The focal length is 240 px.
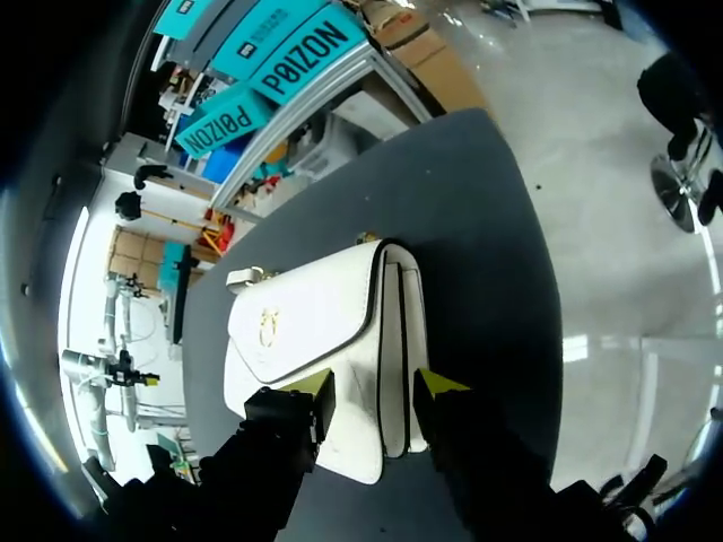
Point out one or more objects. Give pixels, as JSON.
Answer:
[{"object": "bag", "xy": [318, 326]}]

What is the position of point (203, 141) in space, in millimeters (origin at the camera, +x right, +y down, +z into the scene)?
(-598, -490, 576)

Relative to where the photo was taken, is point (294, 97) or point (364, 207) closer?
point (364, 207)

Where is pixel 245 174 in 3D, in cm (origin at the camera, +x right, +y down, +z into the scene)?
(-50.9, -42.2, 78.6)

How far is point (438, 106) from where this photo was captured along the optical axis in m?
0.60

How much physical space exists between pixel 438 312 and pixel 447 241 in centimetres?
4.8

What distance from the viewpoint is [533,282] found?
0.12m

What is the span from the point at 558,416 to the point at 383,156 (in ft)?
0.82

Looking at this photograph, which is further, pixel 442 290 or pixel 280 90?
pixel 280 90

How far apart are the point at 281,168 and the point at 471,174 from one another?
2089mm

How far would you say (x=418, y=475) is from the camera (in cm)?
12.7

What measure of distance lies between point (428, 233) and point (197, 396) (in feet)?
2.60

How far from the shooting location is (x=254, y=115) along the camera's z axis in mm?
548

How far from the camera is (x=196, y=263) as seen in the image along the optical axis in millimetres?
1404

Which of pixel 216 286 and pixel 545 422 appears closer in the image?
pixel 545 422

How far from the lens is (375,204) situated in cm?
20.5

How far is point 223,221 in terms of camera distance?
3.05 meters

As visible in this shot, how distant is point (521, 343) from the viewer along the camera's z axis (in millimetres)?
114
